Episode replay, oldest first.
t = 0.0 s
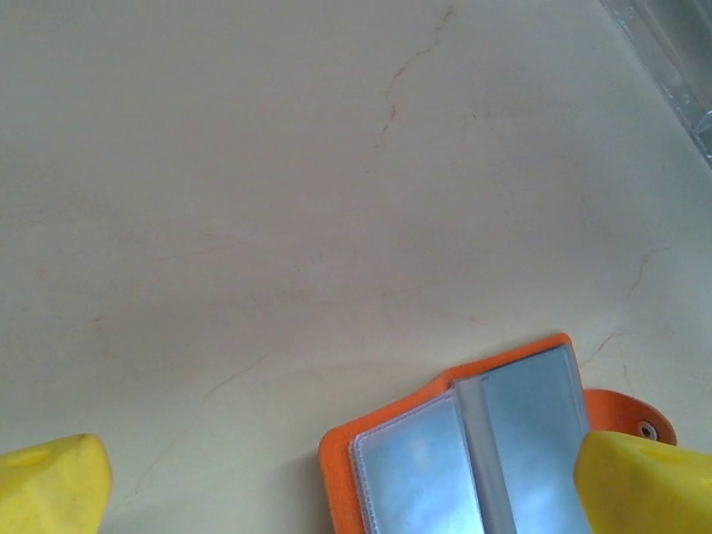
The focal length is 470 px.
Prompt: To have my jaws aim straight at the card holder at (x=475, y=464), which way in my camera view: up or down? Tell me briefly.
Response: Down, in the image.

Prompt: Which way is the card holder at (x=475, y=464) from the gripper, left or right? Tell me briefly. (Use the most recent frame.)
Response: Right, as far as I can tell.

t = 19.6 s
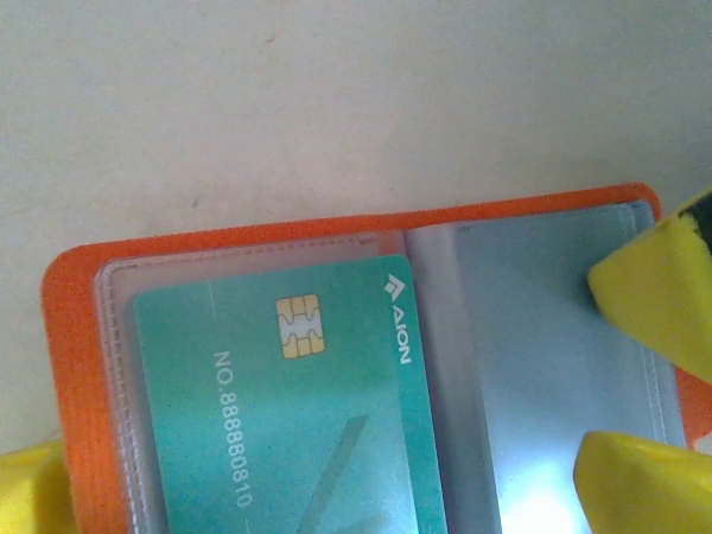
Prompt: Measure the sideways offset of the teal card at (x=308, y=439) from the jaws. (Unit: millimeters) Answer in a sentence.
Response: It's 6 mm to the left.

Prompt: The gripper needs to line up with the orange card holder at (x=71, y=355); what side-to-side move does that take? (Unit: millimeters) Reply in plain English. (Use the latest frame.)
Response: 43 mm to the left to line up with the orange card holder at (x=71, y=355).

